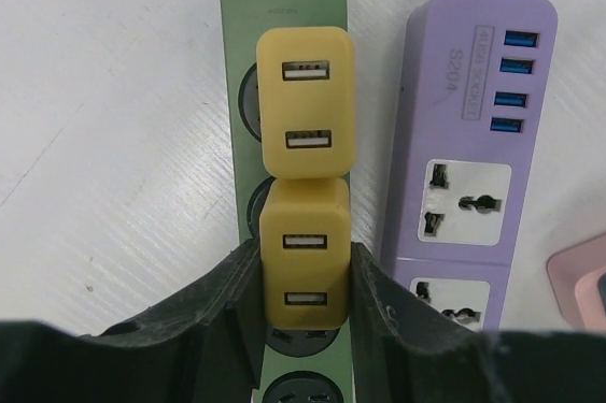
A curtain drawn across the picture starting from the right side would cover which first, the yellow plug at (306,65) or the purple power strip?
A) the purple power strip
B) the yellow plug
A) the purple power strip
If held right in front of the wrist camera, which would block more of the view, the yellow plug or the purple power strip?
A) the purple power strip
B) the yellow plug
A) the purple power strip
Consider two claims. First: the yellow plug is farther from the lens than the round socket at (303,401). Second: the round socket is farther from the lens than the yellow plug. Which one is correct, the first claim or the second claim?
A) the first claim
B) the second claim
B) the second claim
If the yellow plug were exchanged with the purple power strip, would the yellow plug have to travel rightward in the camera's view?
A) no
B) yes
B) yes
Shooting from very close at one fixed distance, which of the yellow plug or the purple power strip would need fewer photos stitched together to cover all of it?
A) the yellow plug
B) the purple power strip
A) the yellow plug
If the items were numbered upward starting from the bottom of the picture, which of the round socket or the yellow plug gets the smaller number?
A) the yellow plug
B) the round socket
B) the round socket
